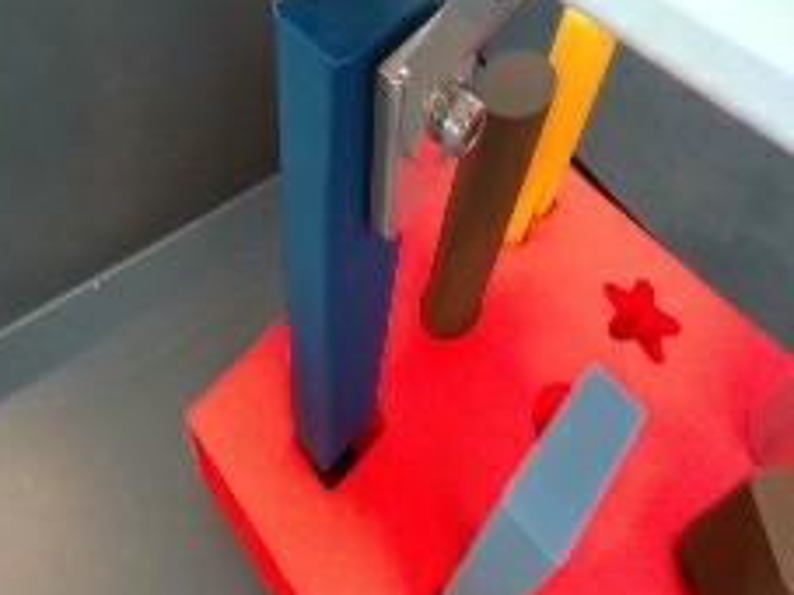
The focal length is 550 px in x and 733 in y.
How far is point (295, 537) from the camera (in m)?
0.210
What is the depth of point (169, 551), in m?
0.252
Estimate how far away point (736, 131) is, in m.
0.327
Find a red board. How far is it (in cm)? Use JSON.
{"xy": [358, 565], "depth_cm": 20.7}
